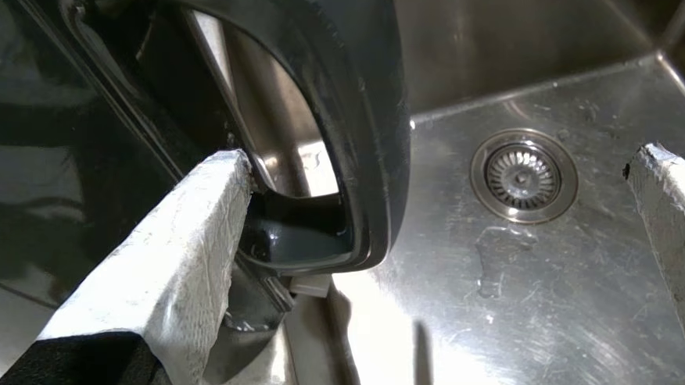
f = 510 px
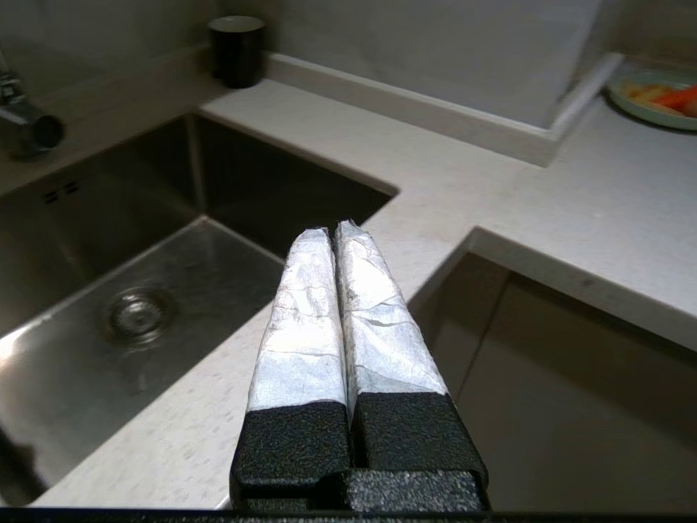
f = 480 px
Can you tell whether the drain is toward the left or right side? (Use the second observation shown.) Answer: Left
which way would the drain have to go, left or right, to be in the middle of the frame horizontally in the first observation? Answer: Left
